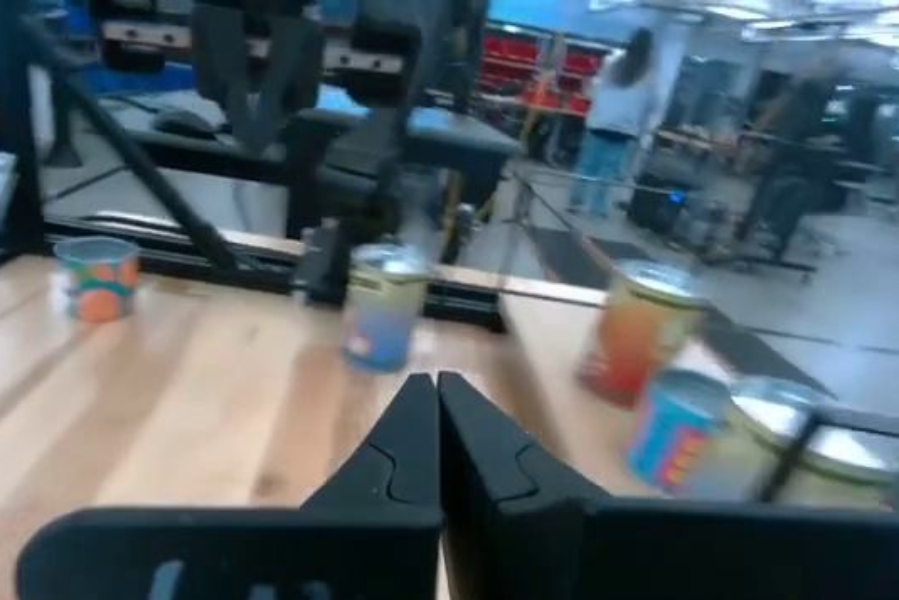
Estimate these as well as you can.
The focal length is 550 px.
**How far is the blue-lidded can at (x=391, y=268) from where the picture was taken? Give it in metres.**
approx. 0.466 metres

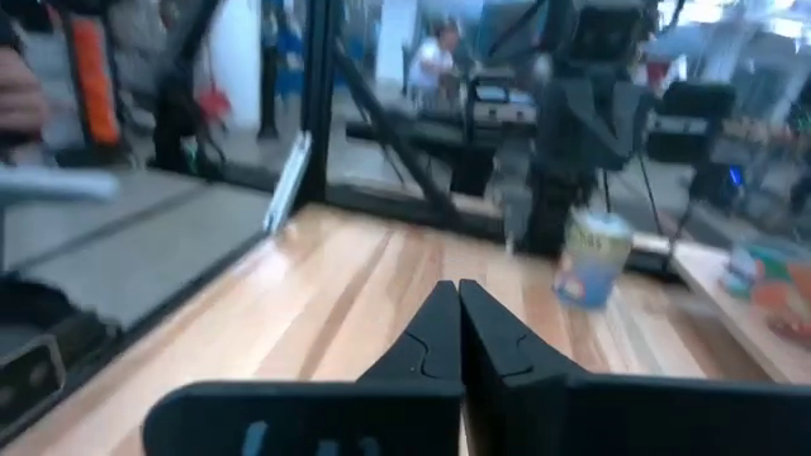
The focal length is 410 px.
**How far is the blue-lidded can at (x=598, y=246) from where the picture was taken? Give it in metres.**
approx. 0.453 metres

